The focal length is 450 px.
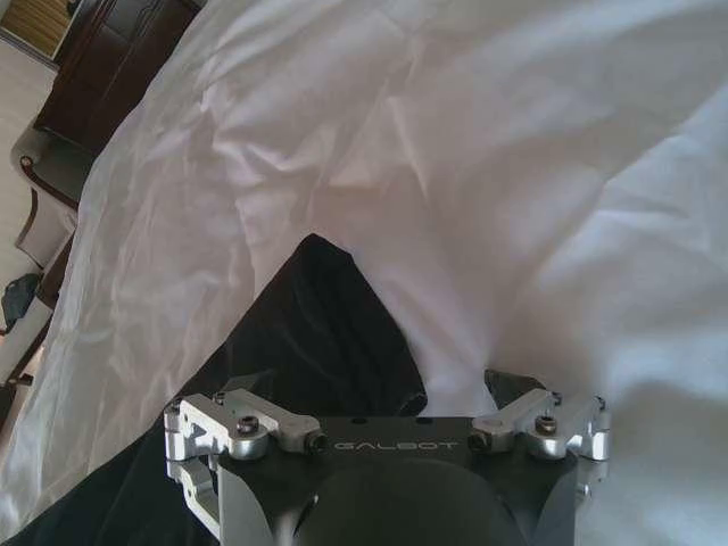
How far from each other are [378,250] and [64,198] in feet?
9.982

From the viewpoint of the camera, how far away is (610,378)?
0.510 ft

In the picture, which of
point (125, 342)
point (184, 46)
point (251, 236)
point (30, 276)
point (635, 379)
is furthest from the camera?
point (30, 276)

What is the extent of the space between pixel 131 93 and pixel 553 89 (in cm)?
304.0

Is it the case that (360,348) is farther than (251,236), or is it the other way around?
(251,236)

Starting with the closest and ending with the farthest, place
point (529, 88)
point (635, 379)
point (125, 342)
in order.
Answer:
point (635, 379) → point (529, 88) → point (125, 342)

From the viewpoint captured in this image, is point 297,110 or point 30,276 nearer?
point 297,110

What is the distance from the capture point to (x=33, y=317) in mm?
3143

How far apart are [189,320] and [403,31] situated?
1.134 ft

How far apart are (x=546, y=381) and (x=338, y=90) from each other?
0.331 m

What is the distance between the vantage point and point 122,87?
2635 mm

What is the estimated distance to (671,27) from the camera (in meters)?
0.177

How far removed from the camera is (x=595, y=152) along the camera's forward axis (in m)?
0.182

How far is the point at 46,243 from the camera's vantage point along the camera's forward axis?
134.12 inches

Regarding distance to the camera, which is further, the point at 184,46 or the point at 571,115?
the point at 184,46

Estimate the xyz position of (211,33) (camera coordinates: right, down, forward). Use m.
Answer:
(-0.306, -0.500, 0.909)

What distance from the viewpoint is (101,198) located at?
1.067m

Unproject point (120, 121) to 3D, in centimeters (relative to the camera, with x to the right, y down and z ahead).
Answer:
(-148.0, -95.9, 272.7)

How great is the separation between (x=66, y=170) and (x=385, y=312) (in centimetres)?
321.5

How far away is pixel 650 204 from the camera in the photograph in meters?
0.161

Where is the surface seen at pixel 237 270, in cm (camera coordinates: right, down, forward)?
(-12.1, -0.6, 43.9)

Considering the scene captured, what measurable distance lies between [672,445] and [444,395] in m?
0.090

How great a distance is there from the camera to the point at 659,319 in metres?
0.149
